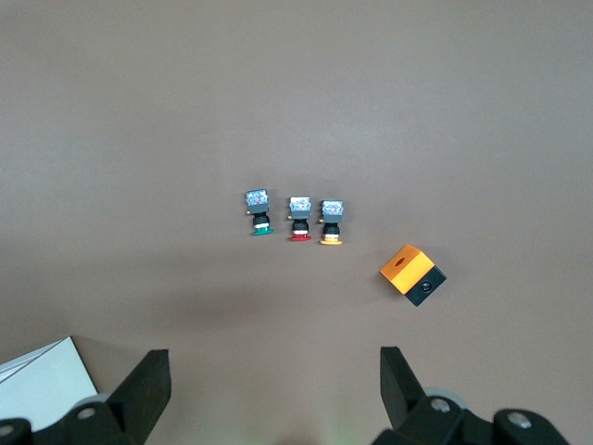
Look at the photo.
true distance the point at (399, 16) to the point at (365, 207) - 13 inches
true distance the point at (461, 234) to the point at (405, 61) - 13 inches
true distance the point at (325, 35) to the point at (351, 366) - 24 inches
the point at (399, 16) distance to camera - 24 inches
the point at (405, 61) depth value - 24 inches
